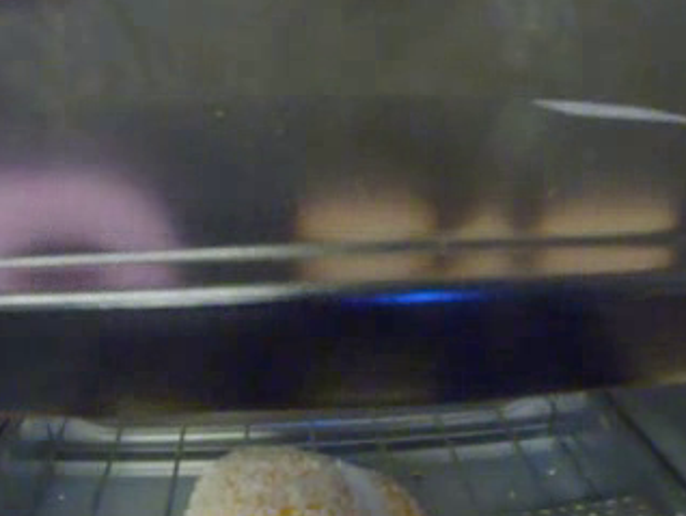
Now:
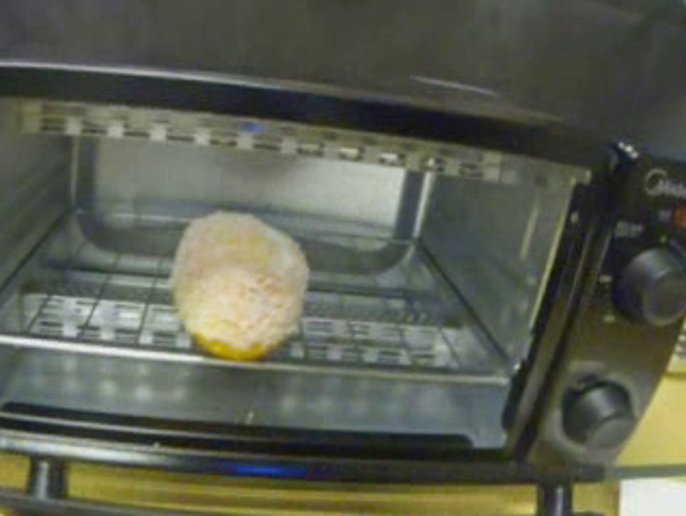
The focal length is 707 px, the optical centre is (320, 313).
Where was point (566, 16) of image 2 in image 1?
out of view
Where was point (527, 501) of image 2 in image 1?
out of view
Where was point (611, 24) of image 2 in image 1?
out of view
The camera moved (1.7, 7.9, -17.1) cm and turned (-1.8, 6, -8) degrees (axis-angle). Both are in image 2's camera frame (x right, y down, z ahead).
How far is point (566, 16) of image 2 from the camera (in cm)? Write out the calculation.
Match in image 1: out of view, so can't triangulate
Estimated depth ≈ 67.4 cm
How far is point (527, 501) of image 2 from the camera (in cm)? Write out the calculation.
Match in image 1: out of view, so can't triangulate
Estimated depth ≈ 33.7 cm
